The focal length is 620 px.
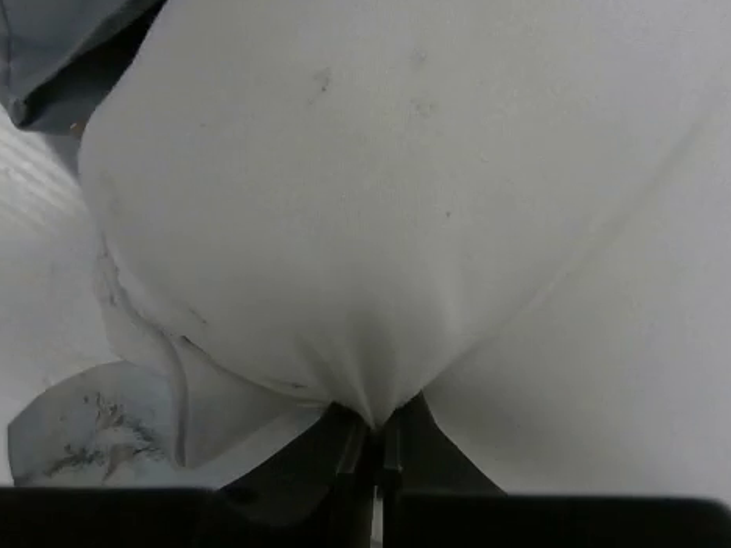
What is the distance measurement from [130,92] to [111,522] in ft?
0.63

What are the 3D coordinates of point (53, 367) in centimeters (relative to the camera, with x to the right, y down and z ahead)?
(-11.1, 3.4, 22.4)

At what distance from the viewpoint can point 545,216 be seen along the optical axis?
0.719ft

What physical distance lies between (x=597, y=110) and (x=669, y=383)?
10.8 cm

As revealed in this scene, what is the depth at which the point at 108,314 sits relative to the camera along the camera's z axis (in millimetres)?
225

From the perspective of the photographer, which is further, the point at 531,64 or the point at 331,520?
the point at 531,64

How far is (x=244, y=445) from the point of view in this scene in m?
0.16

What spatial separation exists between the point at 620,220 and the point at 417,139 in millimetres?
84

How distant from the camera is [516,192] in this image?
0.707 feet

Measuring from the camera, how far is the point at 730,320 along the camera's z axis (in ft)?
0.75

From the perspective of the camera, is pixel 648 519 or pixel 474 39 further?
pixel 474 39

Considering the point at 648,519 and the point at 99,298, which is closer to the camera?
the point at 648,519

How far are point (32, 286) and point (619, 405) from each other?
0.22 m

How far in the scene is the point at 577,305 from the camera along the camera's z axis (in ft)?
0.75

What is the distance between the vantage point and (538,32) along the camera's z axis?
215 mm

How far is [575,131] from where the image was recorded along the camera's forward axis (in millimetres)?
218

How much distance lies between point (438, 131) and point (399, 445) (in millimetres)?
138

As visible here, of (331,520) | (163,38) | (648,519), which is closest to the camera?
(648,519)

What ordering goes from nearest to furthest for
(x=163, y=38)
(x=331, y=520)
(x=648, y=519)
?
1. (x=648, y=519)
2. (x=331, y=520)
3. (x=163, y=38)

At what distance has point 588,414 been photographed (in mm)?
231

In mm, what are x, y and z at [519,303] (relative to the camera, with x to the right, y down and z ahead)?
(57, 11, 225)

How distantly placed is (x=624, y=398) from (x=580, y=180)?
86 mm

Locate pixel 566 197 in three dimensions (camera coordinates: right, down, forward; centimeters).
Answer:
(7.3, -2.8, 22.0)
